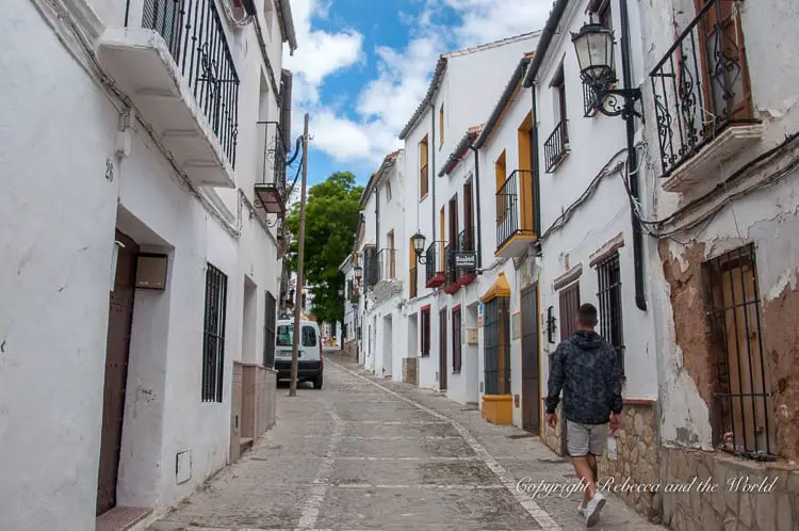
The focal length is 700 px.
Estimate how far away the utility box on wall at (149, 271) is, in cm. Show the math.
Edges: (151, 253), (151, 289)
True size ≈ 29.2 cm
Size in pixels = 289 - 253 = 36 px
Depth = focal length * true size / size in pixels = 700 * 29.2 / 36 = 567.8 cm
